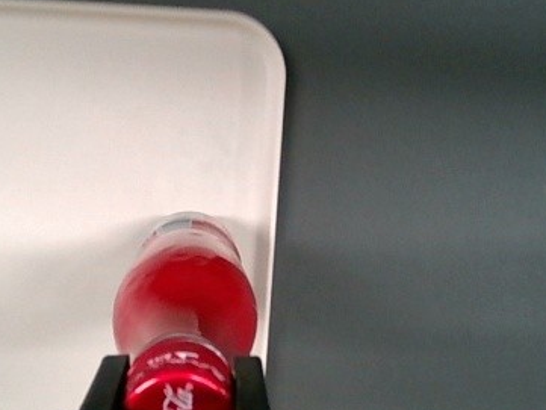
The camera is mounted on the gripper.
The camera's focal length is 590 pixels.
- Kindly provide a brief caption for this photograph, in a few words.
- Gripper with red-capped bottle over tray
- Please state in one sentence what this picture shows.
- The picture shows a bottle with a red cap between two black gripper fingers, above a cream tray that rests on a dark grey surface.
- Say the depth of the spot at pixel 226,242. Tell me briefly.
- Looks like 0.236 meters.
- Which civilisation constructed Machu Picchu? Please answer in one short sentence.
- Machu Picchu was constructed by the Inca civilisation.
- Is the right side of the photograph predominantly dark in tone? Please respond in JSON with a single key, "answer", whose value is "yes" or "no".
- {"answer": "yes"}
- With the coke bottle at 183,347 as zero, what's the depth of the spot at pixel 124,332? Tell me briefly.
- Close to 0.040 meters.
